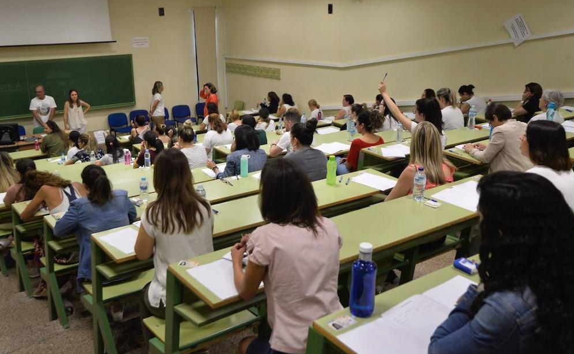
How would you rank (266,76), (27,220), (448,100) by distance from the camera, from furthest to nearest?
(266,76) > (448,100) > (27,220)

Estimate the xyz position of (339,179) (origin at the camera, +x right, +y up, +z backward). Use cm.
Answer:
(45, -2, -454)

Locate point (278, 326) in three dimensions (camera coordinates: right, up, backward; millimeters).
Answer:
(-37, -644, -2350)

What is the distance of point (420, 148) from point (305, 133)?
112 cm

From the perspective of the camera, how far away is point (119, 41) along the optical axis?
1119cm

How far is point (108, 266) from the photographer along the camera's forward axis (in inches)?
137

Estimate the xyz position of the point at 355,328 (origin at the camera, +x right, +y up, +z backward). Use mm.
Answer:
(270, -598, -2146)

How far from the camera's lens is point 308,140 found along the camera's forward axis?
4721 millimetres

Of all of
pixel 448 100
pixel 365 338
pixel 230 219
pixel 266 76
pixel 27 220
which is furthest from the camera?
pixel 266 76

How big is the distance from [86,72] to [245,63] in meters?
3.40

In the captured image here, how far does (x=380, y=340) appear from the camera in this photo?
2.07 metres

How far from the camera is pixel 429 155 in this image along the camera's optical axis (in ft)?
13.0

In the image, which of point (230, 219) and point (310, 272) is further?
point (230, 219)

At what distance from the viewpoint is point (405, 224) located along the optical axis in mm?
3302

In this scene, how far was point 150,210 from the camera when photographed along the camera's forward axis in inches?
120

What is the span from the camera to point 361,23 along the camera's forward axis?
949cm

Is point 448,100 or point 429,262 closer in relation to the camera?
point 429,262

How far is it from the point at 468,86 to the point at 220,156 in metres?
3.89

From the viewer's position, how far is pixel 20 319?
171 inches

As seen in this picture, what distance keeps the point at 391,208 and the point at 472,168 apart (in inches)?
89.9

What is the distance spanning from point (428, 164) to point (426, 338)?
83.3 inches

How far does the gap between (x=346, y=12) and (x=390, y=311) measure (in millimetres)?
8223

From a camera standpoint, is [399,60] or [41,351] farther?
[399,60]
